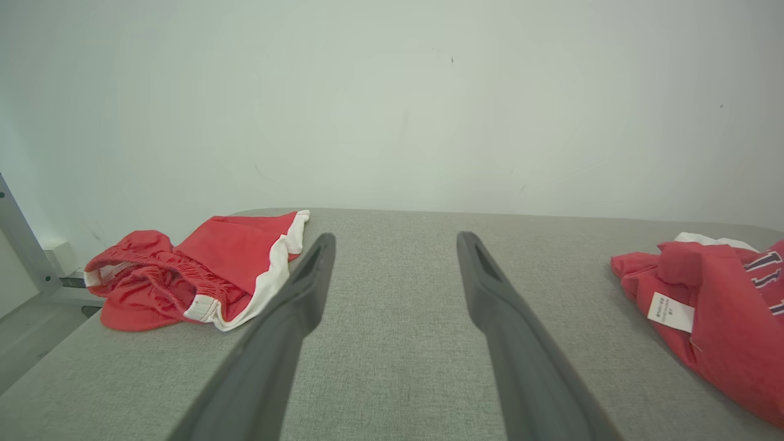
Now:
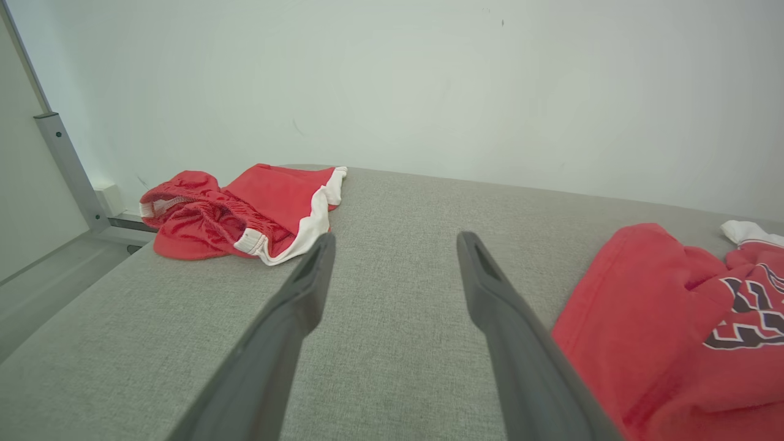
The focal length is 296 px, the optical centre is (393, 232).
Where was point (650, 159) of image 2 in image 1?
[600, 176]
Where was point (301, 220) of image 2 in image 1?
[258, 277]
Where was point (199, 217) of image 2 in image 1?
[148, 283]
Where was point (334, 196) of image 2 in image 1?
[295, 244]
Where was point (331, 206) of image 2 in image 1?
[291, 255]
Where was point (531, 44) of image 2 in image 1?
[478, 79]
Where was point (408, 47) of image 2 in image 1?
[362, 88]
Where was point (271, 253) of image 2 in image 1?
[225, 318]
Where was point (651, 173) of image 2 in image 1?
[603, 188]
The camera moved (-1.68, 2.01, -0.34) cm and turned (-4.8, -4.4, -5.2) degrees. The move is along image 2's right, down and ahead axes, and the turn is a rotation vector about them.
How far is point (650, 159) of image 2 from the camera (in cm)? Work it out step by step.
In image 1: (600, 176)
Lens distortion: too large to triangulate
Depth by eye ≈ 58.8 cm
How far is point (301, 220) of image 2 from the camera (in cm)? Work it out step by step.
In image 1: (258, 277)
Lens distortion: small
Without the rotation = (258, 277) rotated by (4.8, 4.4, 5.2) degrees = (283, 240)
Disparity in y = 240 - 220 = 20 px
Pixels from centre = 240 - 232 = 8 px
Depth = (focal length · move down - pixels from centre · move ahead) / disparity = (296 · 2.01 - 8 · (-0.34)) / 20 = (594.96 - (-2.72)) / 20 = 597.68 / 20 = 29.9 cm
